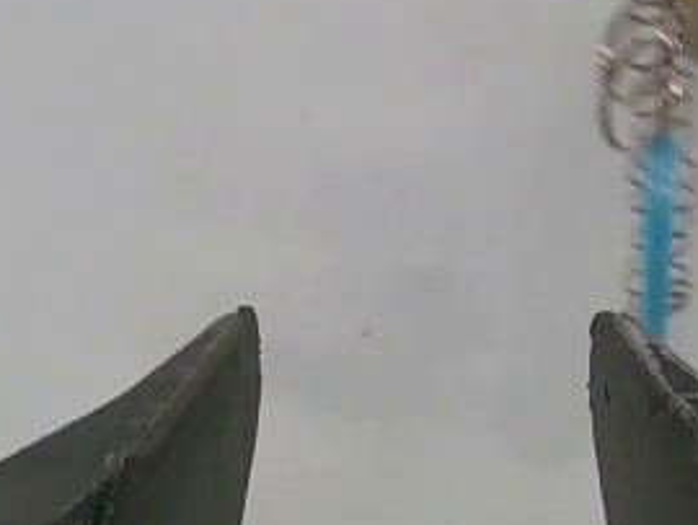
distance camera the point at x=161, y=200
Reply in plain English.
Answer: Roughly 56.0 cm from the viewpoint.
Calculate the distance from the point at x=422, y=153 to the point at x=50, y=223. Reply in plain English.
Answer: That's roughly 22.4 cm.
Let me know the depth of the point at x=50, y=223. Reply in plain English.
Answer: About 58.6 cm.
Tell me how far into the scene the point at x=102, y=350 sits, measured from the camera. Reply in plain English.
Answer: It's about 53.2 cm away.
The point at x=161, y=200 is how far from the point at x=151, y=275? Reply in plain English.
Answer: It comes to 4.5 cm.
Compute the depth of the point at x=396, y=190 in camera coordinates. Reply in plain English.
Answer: Depth: 50.0 cm.
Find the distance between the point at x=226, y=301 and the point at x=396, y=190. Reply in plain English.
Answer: Straight line: 10.2 cm.
